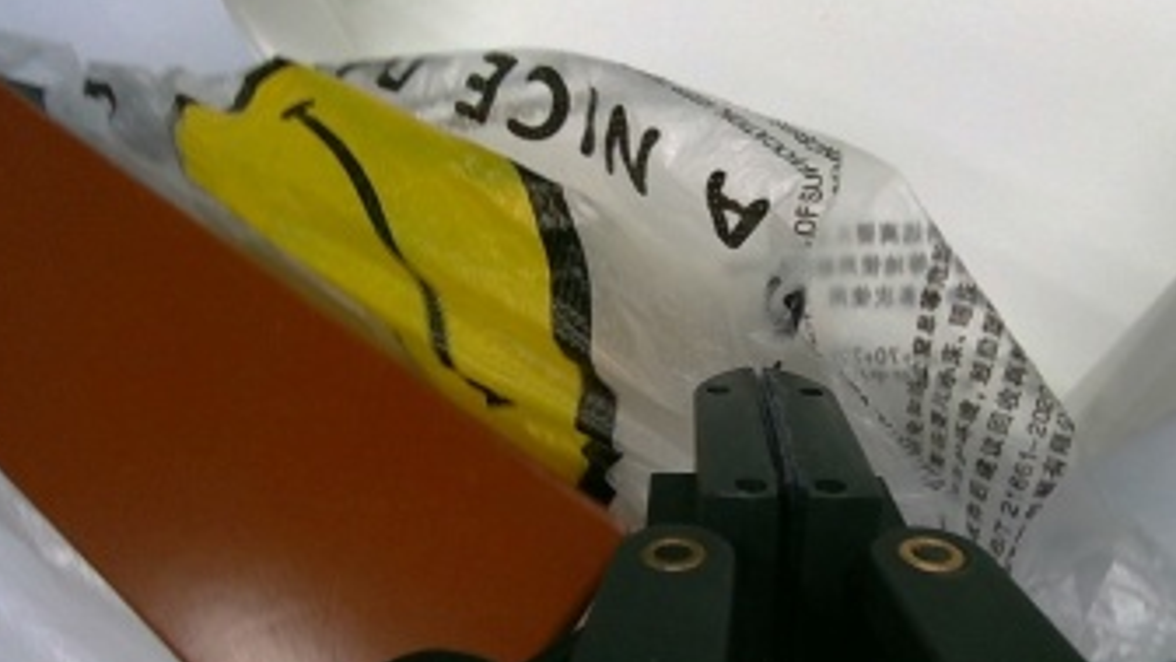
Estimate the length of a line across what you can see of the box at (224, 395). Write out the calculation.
Real span: about 5.1 cm
Edge pixels: (96, 569), (298, 296)
Apparent span = sqrt((298 - 96)^2 + (569 - 296)^2) = 340 px
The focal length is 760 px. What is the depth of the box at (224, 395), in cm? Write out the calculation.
Distance from the camera = focal length * real span / apparent span = 760 * 5.1 / 340 = 11.4 cm
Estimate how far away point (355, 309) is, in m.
0.136
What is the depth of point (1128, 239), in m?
0.177
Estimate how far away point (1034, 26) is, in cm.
21.6
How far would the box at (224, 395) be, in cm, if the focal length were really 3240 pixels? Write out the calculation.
Distance from the camera = focal length * real span / apparent span = 3240 * 5.1 / 340 = 48.6 cm
